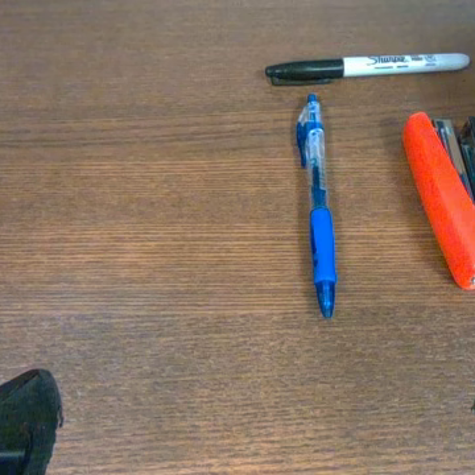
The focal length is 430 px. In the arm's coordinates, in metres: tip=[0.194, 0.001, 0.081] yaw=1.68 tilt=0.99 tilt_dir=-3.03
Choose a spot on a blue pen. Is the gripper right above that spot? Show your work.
Blue pen: at (308, 131)
Where the gripper would land: (271, 436)
Error right in the image ≈ 0.020 m
Error up in the image ≈ 0.163 m
Image right, in the arm's axes = (cos(yaw), sin(yaw)) = (cos(1.68), sin(1.68)) = (-0.109, 0.994)
Image up, in the arm's axes = (-sin(yaw), cos(yaw)) = (-0.994, -0.109)
Move = error right × image right + error up × image up = 0.020 × (-0.109, 0.994) + 0.163 × (-0.994, -0.109) = (-0.164, 0.002) m
New position = tip + move = (0.194, 0.001) + (-0.164, 0.002) = (0.030, 0.003) m
Distance to move = √((-0.164)² + 0.002²) = 0.164 m
Lined up (within 0.02 m)? 0.164 ≥ 0.02, so no
